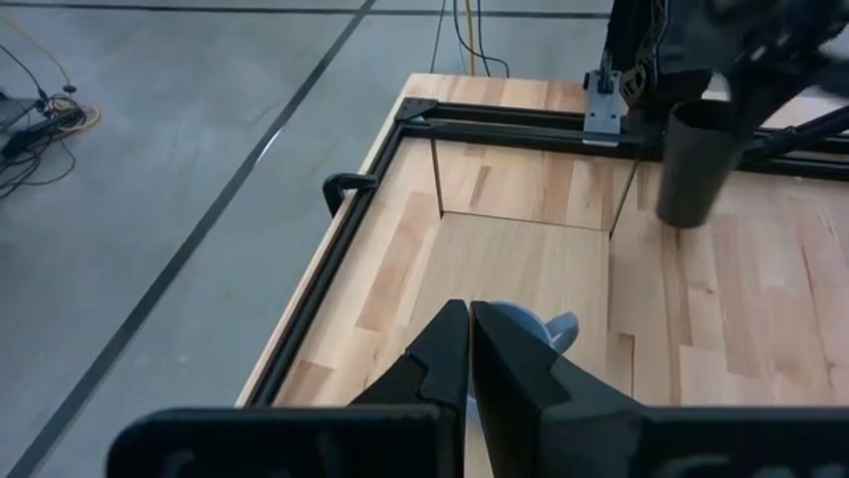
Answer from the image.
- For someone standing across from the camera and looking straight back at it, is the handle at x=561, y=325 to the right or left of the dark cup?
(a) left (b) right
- (b) right
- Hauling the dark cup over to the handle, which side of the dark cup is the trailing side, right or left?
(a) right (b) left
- (a) right
